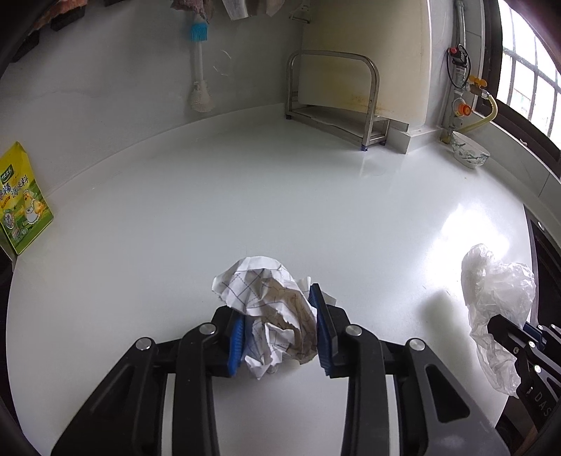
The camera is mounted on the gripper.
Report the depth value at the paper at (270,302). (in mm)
about 89 mm

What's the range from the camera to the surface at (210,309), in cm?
about 14 cm

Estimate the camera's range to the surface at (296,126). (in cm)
about 40 cm

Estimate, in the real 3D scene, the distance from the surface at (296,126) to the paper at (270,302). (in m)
about 0.40 m

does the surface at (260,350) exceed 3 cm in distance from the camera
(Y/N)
Y

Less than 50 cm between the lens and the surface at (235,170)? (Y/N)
Y

